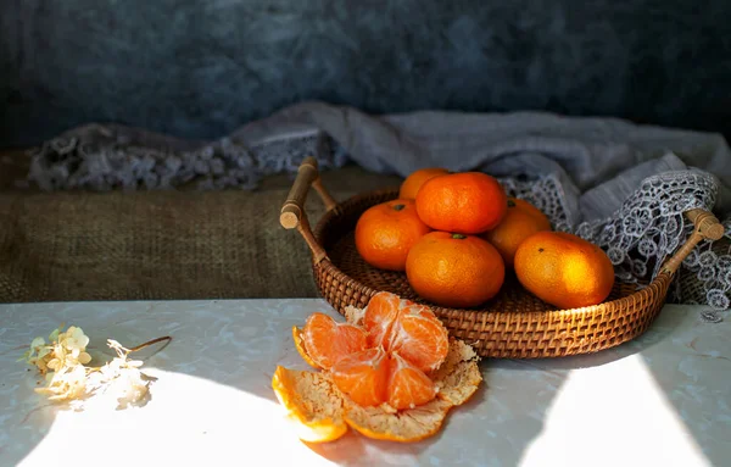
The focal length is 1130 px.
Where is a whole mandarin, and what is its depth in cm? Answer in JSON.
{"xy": [462, 203], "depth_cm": 79.1}
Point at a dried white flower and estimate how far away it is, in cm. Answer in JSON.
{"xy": [84, 377], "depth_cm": 71.9}
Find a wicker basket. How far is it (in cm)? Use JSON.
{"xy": [496, 315], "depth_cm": 74.7}
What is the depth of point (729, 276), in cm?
84.9
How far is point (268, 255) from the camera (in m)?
1.062
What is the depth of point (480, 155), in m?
1.175
